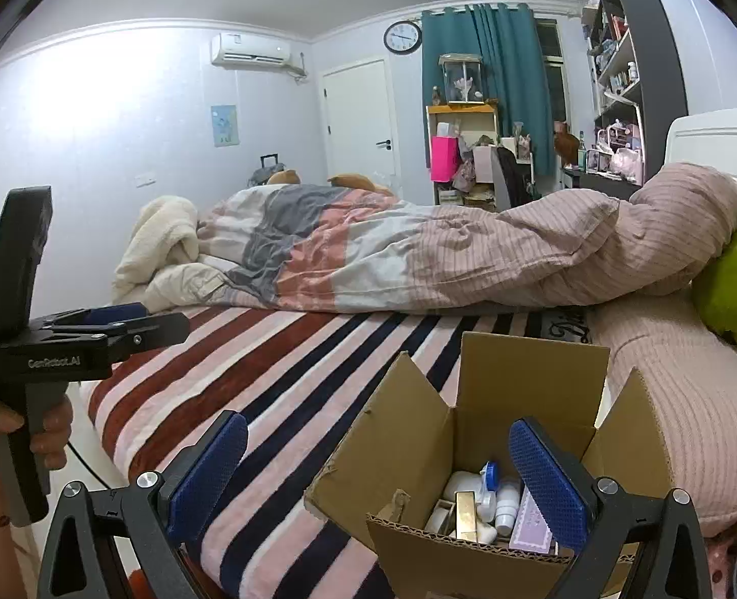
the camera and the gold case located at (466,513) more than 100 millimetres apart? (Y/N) Y
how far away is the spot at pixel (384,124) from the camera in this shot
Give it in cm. It's 294.7 centimetres away.
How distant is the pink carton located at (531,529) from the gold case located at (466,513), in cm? My estimate is 6.2 centimetres.
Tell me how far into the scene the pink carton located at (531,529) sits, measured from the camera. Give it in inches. Close to 7.3 inches.
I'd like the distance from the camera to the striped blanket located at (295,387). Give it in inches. 18.2 inches or so.
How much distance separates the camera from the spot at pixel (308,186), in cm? 90.1 centimetres or so.
